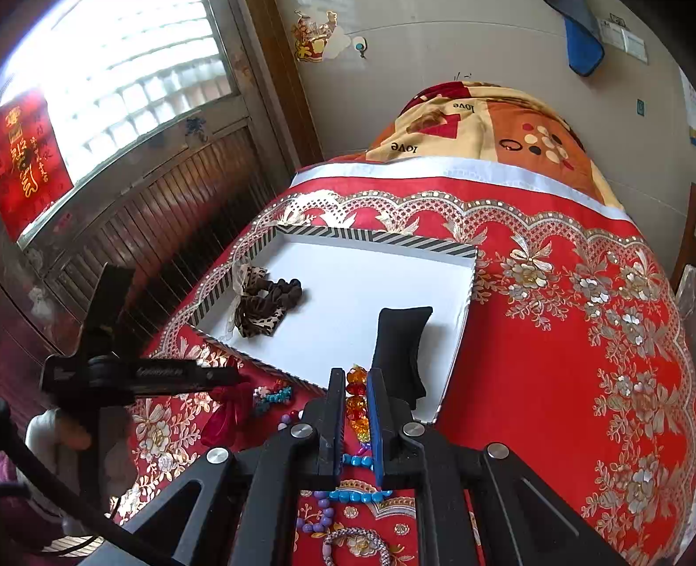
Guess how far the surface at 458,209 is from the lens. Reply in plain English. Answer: The camera is separated from the surface at 458,209 by 15 in.
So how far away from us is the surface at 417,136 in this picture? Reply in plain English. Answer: The surface at 417,136 sits 19 in from the camera.
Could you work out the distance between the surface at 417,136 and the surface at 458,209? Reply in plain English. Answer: Taking depth into account, the surface at 417,136 and the surface at 458,209 are 8 in apart.
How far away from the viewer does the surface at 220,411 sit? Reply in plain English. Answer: The range from the camera to the surface at 220,411 is 9 in.
